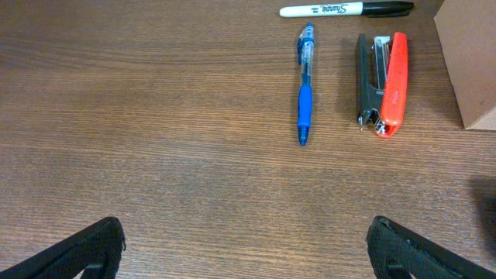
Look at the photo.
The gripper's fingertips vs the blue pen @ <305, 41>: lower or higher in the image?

Lower.

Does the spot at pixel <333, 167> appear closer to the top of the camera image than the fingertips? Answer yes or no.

Yes.

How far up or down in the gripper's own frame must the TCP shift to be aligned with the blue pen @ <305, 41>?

Up 2.0 in.

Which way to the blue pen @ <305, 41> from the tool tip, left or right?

Right.

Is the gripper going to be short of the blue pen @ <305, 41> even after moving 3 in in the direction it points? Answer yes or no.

Yes.

